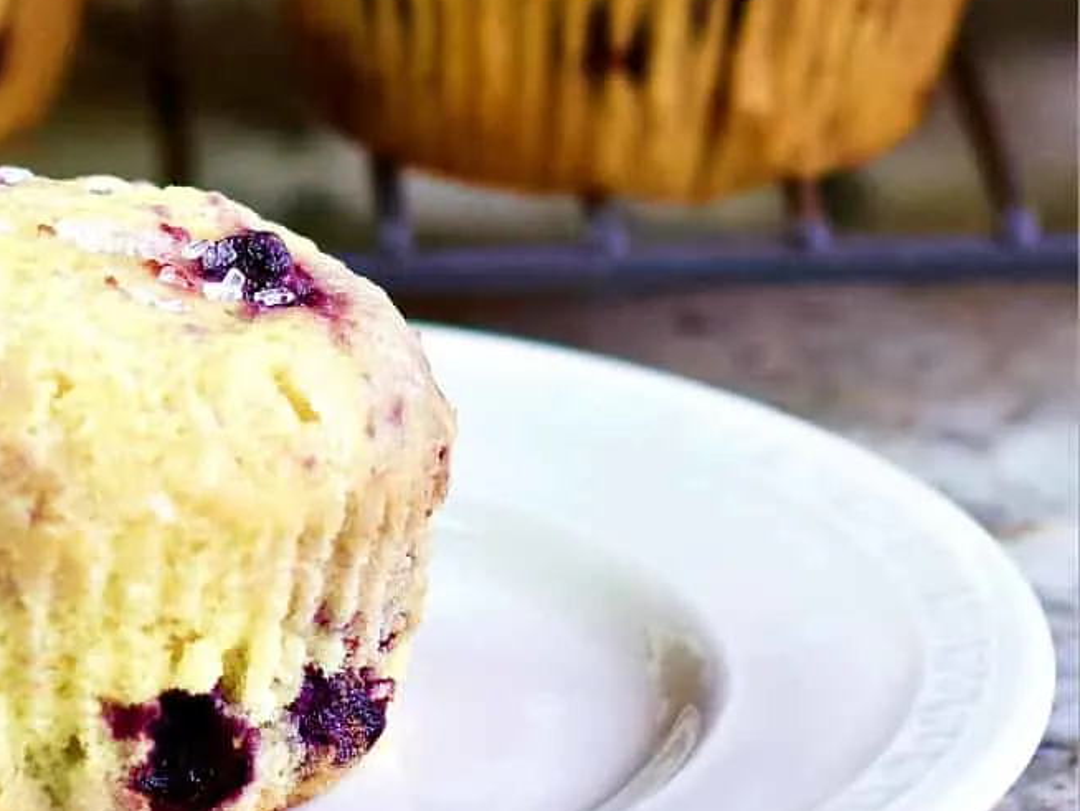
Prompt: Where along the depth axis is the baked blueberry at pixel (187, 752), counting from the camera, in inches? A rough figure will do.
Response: ~15 in

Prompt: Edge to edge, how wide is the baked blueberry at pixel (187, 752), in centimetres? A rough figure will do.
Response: ~1 cm

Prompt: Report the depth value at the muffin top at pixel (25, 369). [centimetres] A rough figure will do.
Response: ~37 cm

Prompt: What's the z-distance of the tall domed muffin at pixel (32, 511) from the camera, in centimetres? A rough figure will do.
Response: ~37 cm

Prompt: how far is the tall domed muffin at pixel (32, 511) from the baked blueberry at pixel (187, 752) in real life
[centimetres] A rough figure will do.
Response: ~3 cm

